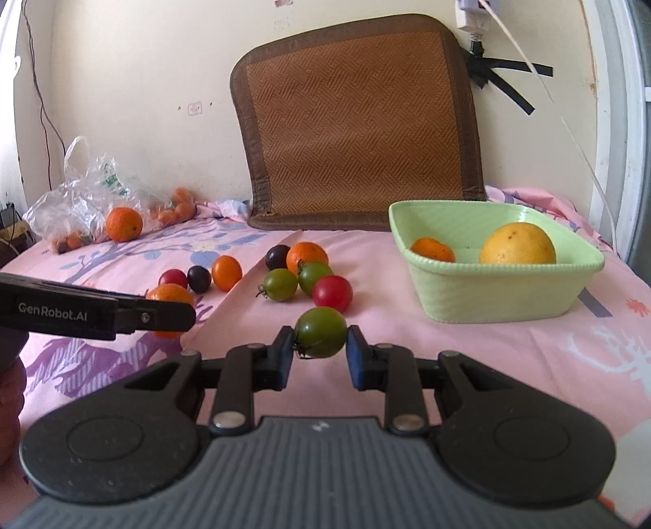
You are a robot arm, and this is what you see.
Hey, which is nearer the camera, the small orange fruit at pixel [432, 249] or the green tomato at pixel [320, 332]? the green tomato
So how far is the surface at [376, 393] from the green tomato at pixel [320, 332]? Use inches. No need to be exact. 2 inches
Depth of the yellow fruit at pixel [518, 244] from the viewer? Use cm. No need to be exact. 18 centimetres
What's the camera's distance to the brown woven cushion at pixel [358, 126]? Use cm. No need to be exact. 43 centimetres
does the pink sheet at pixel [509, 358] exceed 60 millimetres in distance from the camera yes
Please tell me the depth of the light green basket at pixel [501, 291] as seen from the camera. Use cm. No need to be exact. 17 centimetres
